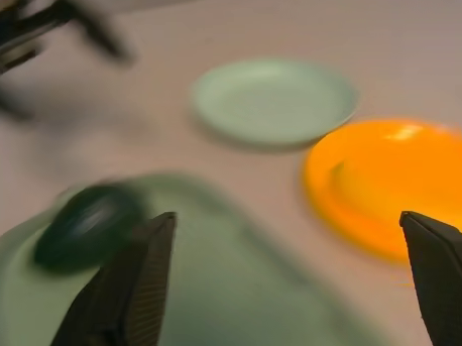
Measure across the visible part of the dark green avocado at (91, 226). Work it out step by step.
Physical span: about 8.3 cm
Endpoints: (48, 270), (129, 190)
Apparent span = sqrt((129 - 48)^2 + (270 - 190)^2) = 114 px
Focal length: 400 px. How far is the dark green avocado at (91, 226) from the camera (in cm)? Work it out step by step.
Depth = focal length * physical span / apparent span = 400 * 8.3 / 114 = 29.1 cm
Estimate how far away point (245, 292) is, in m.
0.283
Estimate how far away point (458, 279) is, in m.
0.092
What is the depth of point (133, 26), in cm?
65.1
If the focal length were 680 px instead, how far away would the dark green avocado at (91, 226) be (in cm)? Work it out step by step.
Depth = focal length * physical span / apparent span = 680 * 8.3 / 114 = 49.5 cm
